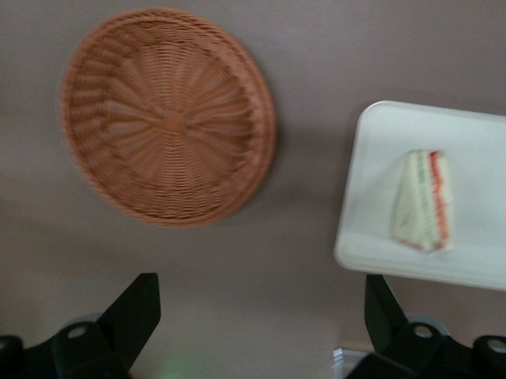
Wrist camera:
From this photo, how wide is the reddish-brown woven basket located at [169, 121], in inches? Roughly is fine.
11 inches
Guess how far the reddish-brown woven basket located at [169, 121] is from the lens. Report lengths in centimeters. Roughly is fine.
I'd estimate 50 centimeters.
